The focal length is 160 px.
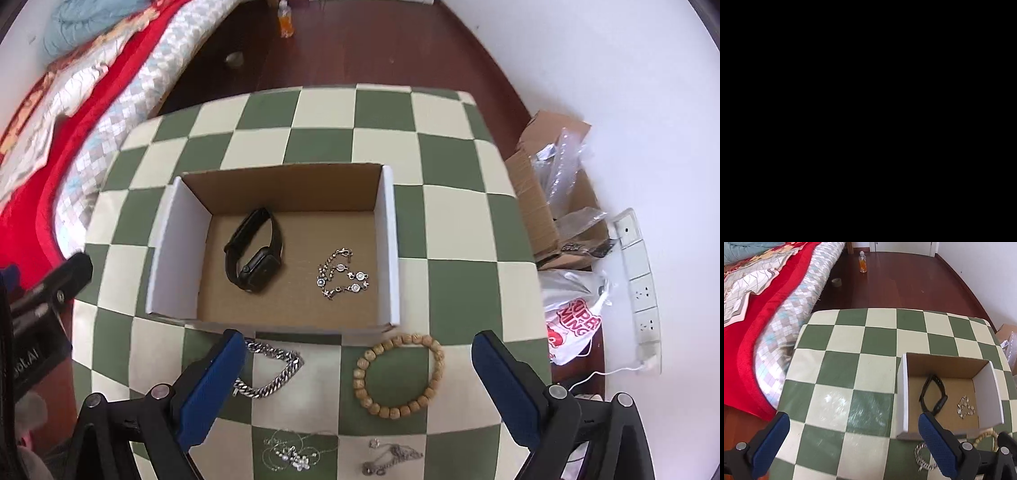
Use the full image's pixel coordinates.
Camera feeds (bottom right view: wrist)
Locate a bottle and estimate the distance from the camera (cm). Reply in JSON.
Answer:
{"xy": [863, 262], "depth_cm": 128.4}

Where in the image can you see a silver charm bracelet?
(965, 407)

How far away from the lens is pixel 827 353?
0.317 metres

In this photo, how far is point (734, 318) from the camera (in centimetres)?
30.9

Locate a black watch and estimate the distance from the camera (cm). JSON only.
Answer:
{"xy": [933, 394], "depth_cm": 26.6}

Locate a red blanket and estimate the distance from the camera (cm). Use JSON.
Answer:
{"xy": [725, 347], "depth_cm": 26.8}

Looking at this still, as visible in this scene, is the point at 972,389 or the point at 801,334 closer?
the point at 972,389

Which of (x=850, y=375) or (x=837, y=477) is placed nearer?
(x=837, y=477)

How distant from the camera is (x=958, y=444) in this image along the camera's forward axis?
2.69 inches

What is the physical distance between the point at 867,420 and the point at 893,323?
0.747 ft

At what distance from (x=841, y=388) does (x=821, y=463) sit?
0.138m

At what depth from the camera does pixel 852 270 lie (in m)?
1.406

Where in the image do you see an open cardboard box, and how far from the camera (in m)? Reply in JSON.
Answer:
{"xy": [903, 393], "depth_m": 0.205}

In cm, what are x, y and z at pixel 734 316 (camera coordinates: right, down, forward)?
(-39.3, -14.1, 31.4)

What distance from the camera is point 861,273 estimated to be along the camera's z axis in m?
1.364

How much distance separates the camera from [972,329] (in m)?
0.361

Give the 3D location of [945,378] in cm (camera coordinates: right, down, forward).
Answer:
(14.8, 3.3, 28.2)

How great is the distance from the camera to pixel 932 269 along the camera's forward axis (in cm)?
147.2

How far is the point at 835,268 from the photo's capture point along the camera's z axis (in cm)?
144.9

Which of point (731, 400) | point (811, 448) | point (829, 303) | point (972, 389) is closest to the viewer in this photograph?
point (811, 448)

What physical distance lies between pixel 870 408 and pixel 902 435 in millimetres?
76

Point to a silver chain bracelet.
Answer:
[923,458]

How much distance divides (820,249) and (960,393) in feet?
3.025
